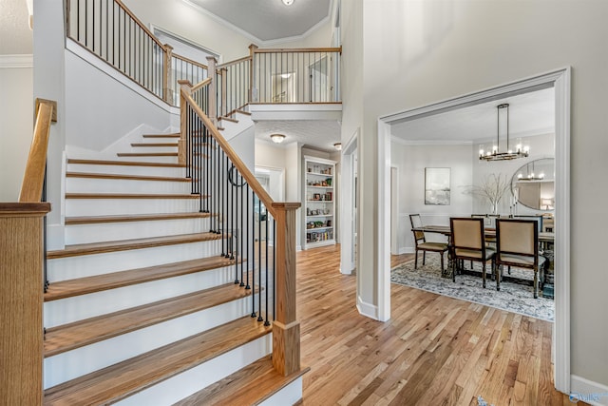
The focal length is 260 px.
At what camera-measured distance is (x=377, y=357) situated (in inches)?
81.7

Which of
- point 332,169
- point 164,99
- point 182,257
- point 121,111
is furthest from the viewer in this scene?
point 332,169

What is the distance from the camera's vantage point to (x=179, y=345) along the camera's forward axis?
1.54 metres

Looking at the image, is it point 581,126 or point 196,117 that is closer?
point 581,126

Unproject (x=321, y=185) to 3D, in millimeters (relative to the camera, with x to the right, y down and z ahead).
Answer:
(469, -456, 7043)

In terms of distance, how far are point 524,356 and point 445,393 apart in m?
0.93

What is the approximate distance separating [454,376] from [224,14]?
7093 mm

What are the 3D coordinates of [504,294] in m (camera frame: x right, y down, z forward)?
(2.62, 1.19, 3.45)

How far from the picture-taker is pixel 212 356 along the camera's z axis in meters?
1.43

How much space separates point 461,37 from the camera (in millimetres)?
2156

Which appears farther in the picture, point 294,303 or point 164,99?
point 164,99

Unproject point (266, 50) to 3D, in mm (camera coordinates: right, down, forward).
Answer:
(-639, -2588, 4496)

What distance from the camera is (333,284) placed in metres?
3.86

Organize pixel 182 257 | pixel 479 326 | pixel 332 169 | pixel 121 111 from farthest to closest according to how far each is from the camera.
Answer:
1. pixel 332 169
2. pixel 121 111
3. pixel 479 326
4. pixel 182 257

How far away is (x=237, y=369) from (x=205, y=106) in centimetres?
391

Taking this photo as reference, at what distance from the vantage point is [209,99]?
378cm

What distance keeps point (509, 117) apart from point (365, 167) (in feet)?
11.7

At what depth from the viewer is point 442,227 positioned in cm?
486

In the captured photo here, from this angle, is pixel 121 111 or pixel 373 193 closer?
pixel 373 193

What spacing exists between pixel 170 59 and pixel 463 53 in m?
4.25

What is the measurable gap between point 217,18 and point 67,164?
4826 millimetres

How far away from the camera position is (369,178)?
9.36ft

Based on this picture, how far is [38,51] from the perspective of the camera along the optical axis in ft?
5.27
